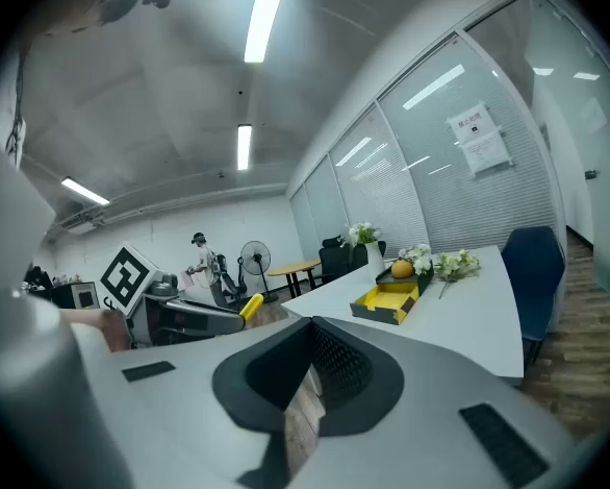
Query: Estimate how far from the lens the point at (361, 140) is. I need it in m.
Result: 1.64 m.
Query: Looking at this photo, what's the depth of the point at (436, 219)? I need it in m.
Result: 1.12 m.
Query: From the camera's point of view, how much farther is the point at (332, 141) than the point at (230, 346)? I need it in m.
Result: 2.01 m.
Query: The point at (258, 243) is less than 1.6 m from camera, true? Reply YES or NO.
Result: NO.
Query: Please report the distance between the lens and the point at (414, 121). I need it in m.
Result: 1.00 m.
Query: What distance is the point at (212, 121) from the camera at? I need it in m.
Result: 1.95 m.
